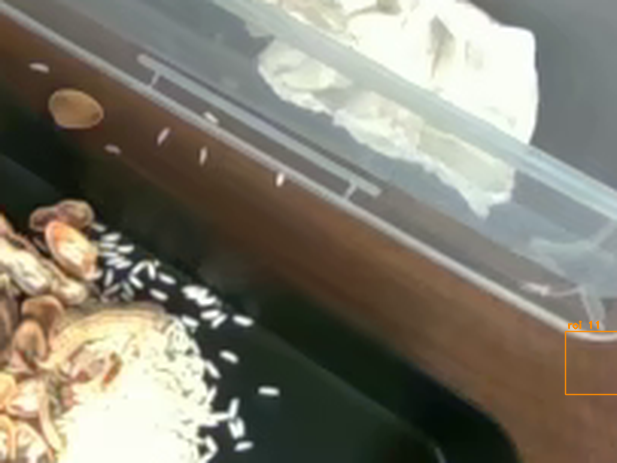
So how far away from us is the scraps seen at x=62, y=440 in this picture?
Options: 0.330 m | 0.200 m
0.330 m
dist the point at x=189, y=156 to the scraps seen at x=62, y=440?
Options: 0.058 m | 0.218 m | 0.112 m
0.112 m
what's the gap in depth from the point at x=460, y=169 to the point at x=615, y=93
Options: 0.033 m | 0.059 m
0.059 m
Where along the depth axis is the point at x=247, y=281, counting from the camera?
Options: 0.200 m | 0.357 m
0.357 m
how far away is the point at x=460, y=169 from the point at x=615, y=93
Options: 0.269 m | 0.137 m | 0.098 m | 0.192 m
0.098 m
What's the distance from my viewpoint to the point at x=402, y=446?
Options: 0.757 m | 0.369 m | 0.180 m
0.369 m
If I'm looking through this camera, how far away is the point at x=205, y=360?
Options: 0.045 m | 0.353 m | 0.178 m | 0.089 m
0.353 m
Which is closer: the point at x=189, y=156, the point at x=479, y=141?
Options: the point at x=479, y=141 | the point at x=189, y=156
the point at x=479, y=141
